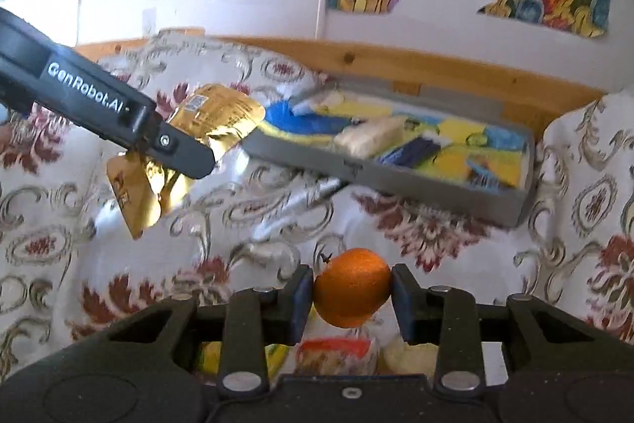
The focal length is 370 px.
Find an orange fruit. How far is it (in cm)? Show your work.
Pixel: (354, 285)
Edges: (327, 264), (375, 311)
Span in the image = sqrt((375 - 327)^2 + (311 - 264)^2) = 67 px
Actual span ≈ 2.5 cm
Depth = focal length * actual span / span in the image = 370 * 2.5 / 67 = 13.8 cm
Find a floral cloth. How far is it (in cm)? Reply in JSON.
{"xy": [631, 237], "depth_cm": 23.7}
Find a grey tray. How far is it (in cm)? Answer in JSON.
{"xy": [501, 208], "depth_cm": 34.1}
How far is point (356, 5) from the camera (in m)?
0.652
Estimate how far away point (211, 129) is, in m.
0.198
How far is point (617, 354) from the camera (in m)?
0.055
